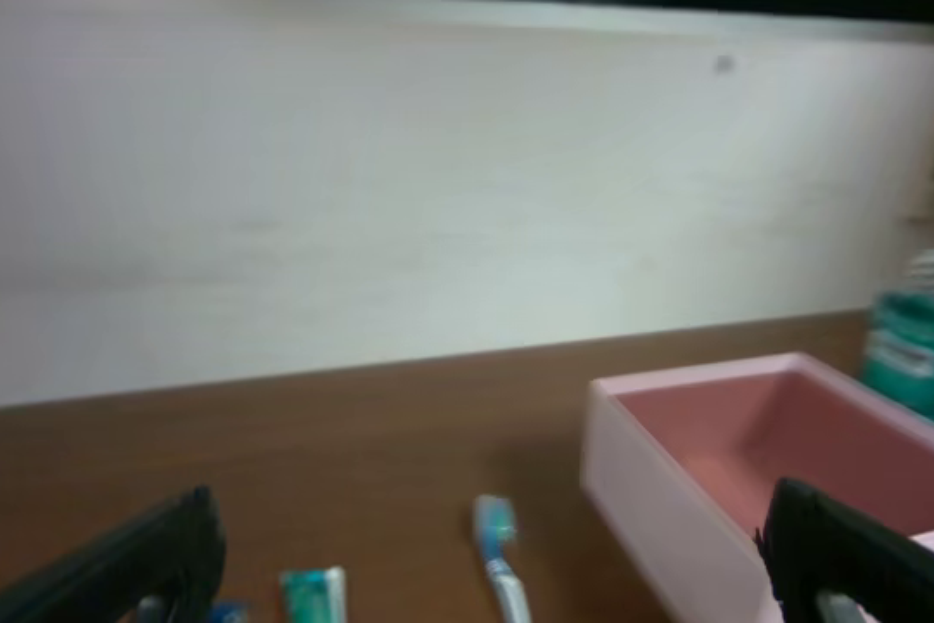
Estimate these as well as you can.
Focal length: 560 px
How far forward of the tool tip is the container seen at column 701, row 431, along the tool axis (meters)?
0.308 m
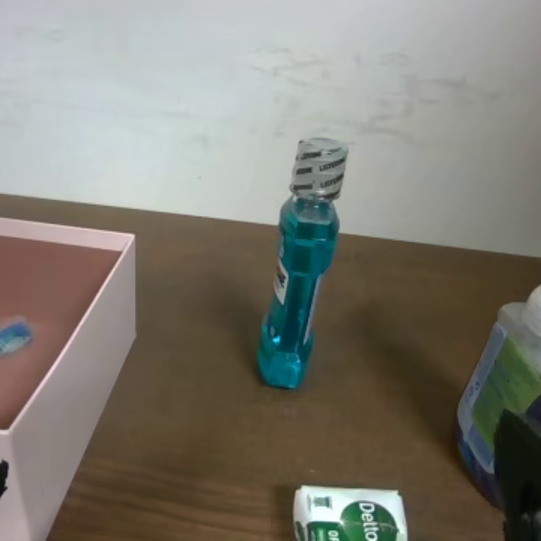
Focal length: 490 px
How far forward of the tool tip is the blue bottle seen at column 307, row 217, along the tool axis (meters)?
0.214 m
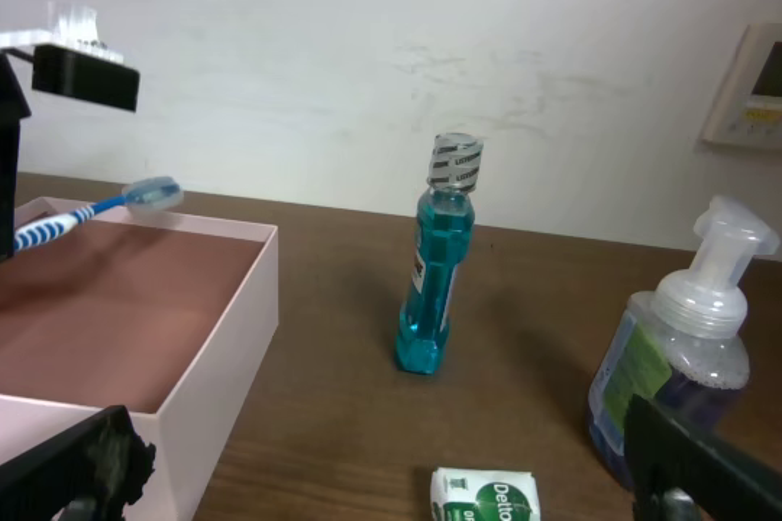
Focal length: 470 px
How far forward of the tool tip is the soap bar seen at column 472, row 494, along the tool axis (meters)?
0.097 m
